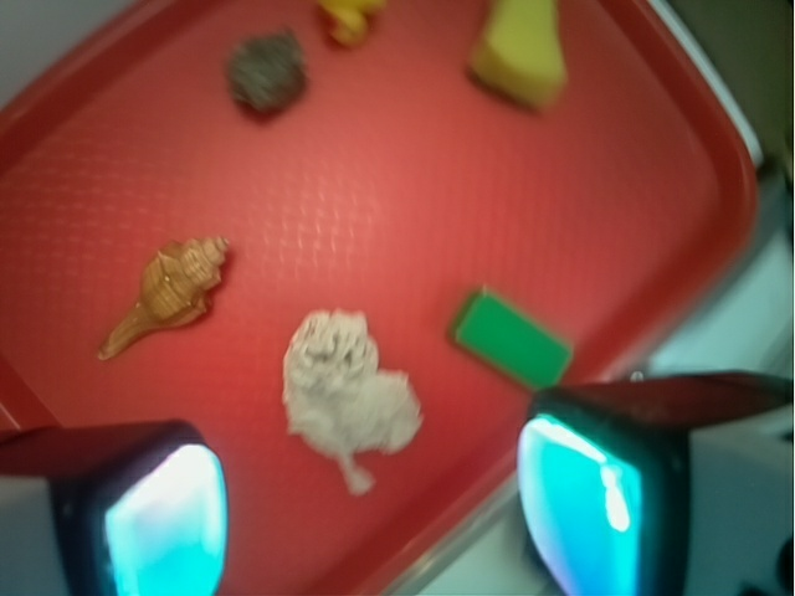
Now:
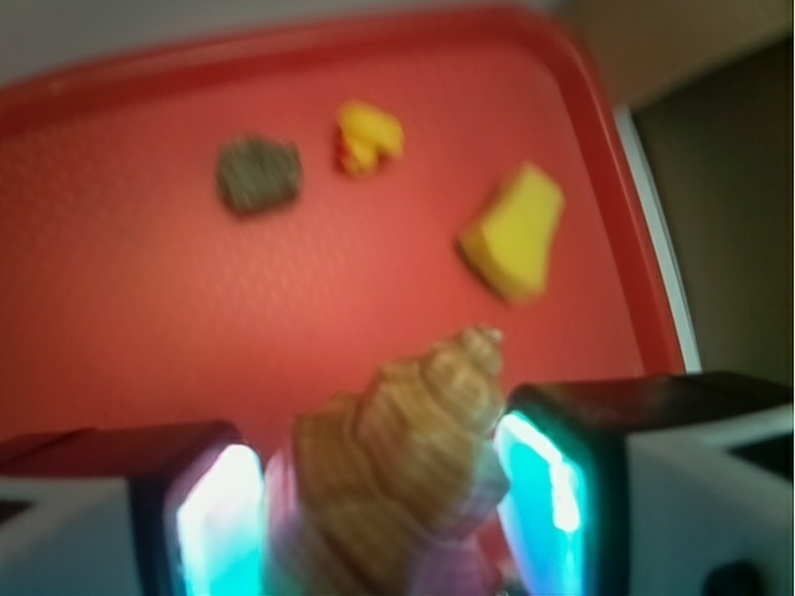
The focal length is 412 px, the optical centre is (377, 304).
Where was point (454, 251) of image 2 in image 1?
[468, 80]
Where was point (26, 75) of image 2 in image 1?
[40, 71]
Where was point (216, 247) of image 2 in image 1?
[254, 153]
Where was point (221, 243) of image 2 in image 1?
[257, 148]
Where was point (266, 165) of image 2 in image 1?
[268, 57]
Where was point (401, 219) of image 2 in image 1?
[408, 67]
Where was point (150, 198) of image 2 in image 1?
[183, 131]
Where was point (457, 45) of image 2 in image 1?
out of view
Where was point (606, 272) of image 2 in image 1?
[627, 54]
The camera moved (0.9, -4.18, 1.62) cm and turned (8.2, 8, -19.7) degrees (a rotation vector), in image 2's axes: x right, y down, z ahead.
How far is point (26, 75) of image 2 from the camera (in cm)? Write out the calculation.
In image 1: (40, 71)
Lens distortion: too large to triangulate
Depth by eye: about 16.3 cm
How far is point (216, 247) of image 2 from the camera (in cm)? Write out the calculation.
In image 1: (254, 153)
Lens distortion: small
Without the rotation = (254, 153) rotated by (-8.2, -8, 19.7) degrees = (246, 169)
Shift in y = 169 - 247 = -78 px
Pixels from centre = 169 - 304 = -135 px
Depth = (focal length * move down - pixels from centre * move ahead) / shift = (412 * (-4.18) - (-135) * 1.62) / (-78) = (-1722.16 - (-218.7)) / (-78) = -1503.46 / (-78) = 19.3 cm
